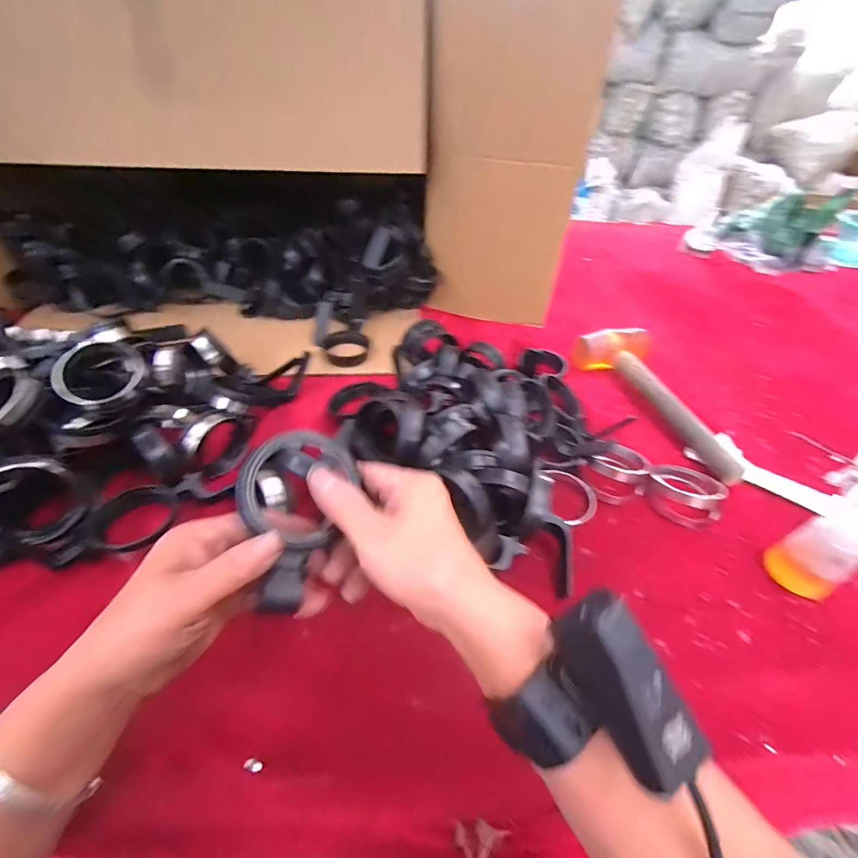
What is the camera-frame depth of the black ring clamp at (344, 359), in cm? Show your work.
Edge pixels: (320, 346), (370, 346)
True span across the view ≈ 7.5 cm
Span in pixels = 370 - 320 = 50 px
Focal length ≈ 410 px
Distance = focal length × true span / span in pixels = 410 × 7.5 / 50 = 61.5 cm
